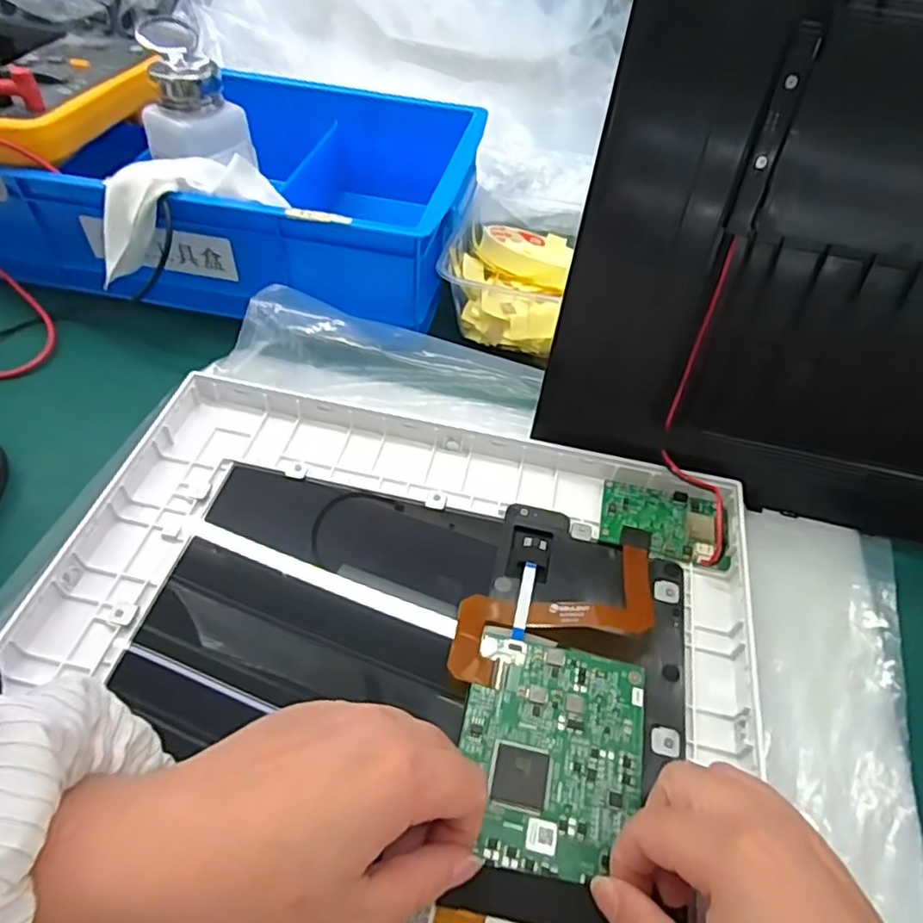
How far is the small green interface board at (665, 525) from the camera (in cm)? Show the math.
Endpoints: (599, 516), (714, 534)
True size ≈ 5.9 cm
Size in pixels = √((714 − 599)² + (534 − 516)²) = 116 px
Focal length ≈ 650 px
Depth = focal length × true size ÷ size in pixels = 650 × 5.9 ÷ 116 = 33.1 cm
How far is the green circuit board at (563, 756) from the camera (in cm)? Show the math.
Endpoints: (543, 639), (543, 875)
True size ≈ 9.1 cm
Size in pixels = 875 − 639 = 236 px
Depth = focal length × true size ÷ size in pixels = 650 × 9.1 ÷ 236 = 25.1 cm
